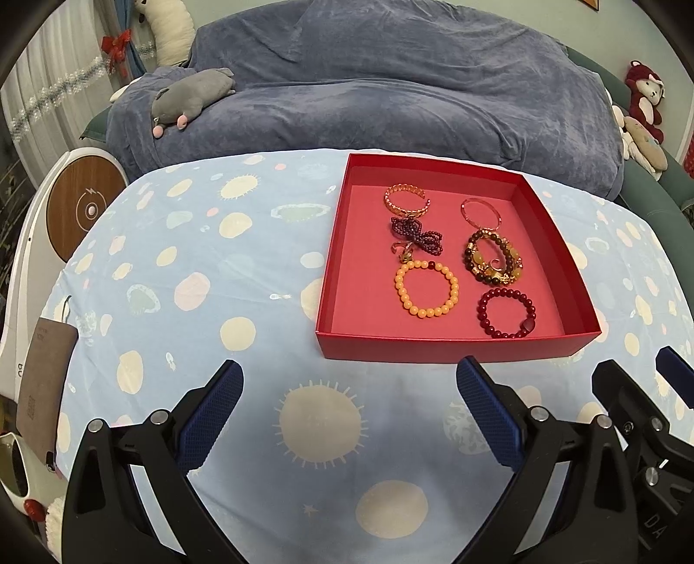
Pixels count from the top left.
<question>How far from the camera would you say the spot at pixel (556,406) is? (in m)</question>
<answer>0.163</answer>
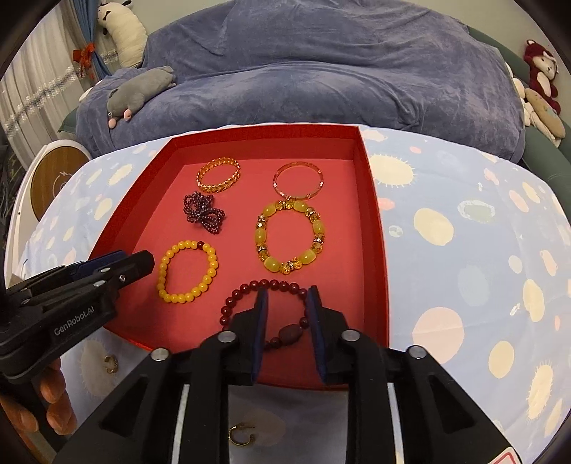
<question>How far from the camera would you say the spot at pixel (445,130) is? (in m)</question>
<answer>0.570</answer>
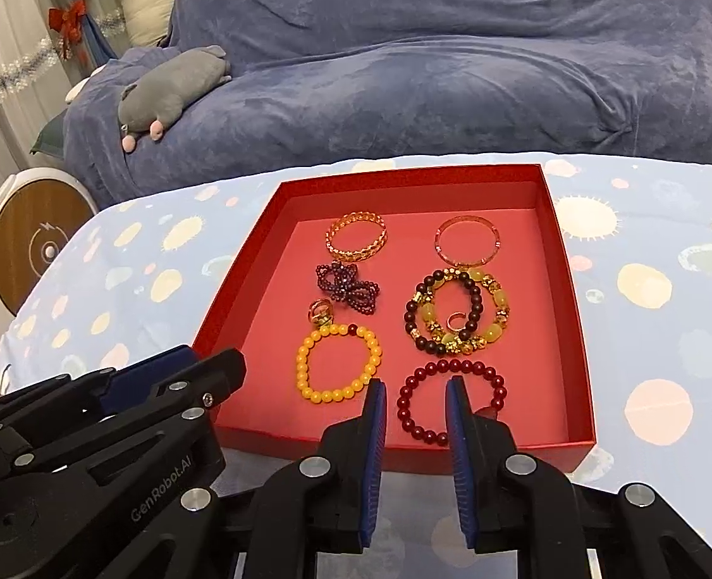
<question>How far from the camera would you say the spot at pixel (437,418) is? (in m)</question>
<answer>0.222</answer>
